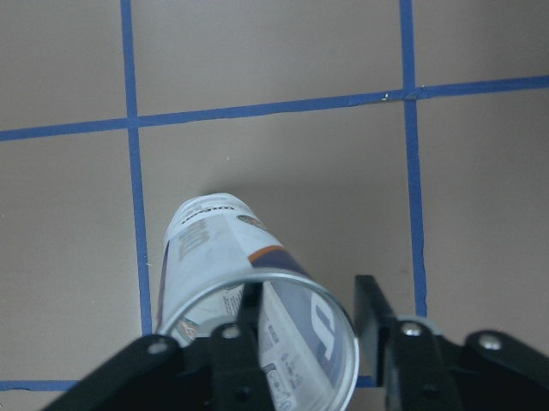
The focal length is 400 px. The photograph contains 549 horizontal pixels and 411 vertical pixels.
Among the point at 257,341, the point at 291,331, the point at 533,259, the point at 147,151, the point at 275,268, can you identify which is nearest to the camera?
the point at 257,341

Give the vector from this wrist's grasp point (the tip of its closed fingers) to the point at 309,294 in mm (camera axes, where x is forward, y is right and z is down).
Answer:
(41, 2, 6)

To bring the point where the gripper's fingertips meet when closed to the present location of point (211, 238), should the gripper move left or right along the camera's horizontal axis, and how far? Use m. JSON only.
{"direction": "left", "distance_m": 0.046}

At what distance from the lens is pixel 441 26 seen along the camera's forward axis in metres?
0.33

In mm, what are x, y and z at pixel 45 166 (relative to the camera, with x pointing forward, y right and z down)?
(372, -219, -35)

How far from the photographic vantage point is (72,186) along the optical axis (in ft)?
1.21

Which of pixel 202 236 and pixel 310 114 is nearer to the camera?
pixel 202 236

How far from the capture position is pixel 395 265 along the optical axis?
334 millimetres

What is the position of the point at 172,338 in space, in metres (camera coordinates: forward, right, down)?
(0.111, -0.030, 0.037)

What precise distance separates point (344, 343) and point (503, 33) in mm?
292

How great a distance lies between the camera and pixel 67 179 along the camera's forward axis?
36.9cm

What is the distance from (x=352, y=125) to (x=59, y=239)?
0.28m

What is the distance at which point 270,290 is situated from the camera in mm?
217

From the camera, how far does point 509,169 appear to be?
323 millimetres

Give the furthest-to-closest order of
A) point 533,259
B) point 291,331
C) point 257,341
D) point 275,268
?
point 533,259
point 291,331
point 275,268
point 257,341

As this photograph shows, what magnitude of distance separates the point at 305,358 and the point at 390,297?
0.552ft

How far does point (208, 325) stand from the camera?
0.423 ft

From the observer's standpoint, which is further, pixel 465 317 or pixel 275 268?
pixel 465 317

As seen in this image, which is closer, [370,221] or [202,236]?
[202,236]

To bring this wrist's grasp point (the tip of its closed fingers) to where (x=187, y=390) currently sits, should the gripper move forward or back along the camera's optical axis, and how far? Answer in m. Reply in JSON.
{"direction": "back", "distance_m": 0.057}

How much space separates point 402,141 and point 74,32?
1.025 ft

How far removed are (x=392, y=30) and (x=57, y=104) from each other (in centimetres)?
30.6

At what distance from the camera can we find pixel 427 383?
0.272 feet

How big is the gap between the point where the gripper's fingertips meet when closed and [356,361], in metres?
0.04

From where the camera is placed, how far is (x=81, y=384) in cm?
9.2

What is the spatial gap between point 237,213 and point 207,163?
0.403ft

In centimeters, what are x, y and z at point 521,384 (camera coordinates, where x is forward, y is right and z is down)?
(9.0, 5.4, 4.1)
